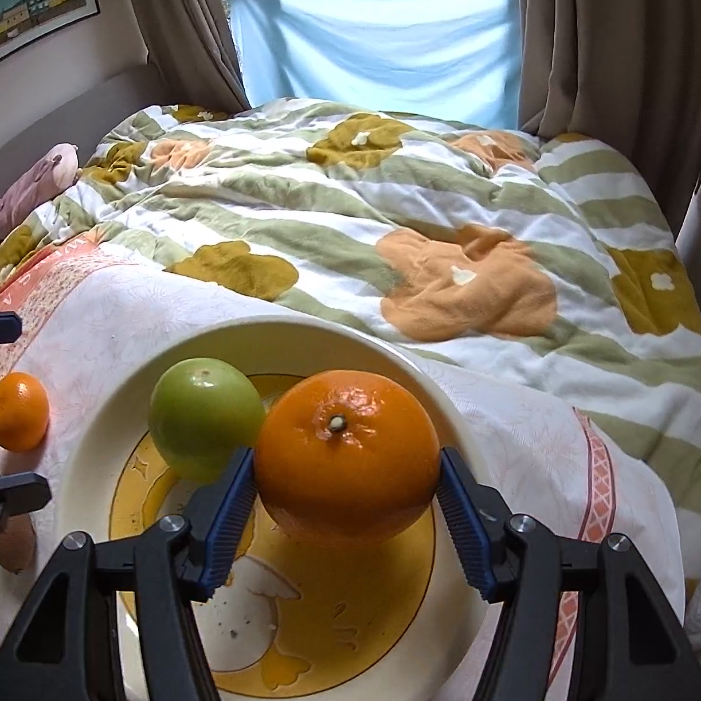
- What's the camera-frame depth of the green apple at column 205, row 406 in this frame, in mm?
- It's 122 mm away.
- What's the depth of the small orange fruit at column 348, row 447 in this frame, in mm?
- It's 94 mm away.
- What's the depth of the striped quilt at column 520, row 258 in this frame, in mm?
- It's 451 mm away.
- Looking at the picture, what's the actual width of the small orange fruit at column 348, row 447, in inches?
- 2.2 in or so.
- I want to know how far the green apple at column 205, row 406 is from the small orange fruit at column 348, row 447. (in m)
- It comes to 0.060 m.
